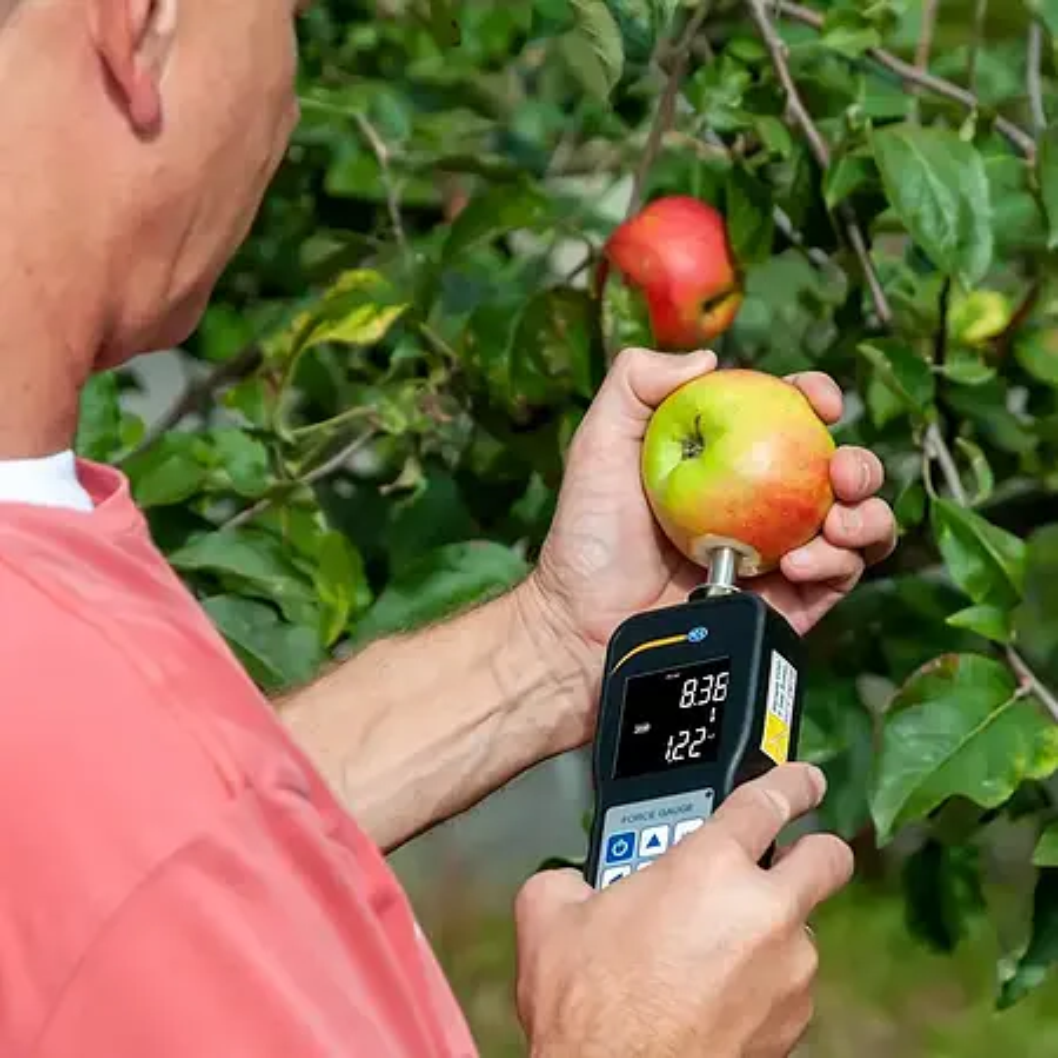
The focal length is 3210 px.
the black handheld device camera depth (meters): 1.21
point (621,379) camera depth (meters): 1.38
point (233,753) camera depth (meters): 0.98
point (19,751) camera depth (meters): 0.96
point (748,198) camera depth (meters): 1.53
